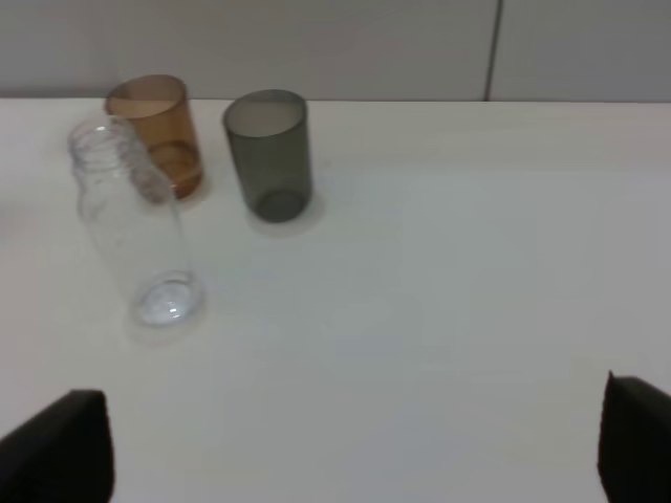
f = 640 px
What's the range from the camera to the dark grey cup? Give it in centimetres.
The camera is 49.7 cm from the dark grey cup.
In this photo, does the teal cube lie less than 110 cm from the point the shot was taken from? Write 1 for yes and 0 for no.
I can't find the teal cube in this picture.
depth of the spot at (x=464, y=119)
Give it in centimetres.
Its depth is about 64.8 cm.
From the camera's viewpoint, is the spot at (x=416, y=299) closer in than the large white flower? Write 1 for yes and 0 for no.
This photo doesn't show any large white flower.
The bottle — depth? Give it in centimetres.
41.5 cm, roughly.
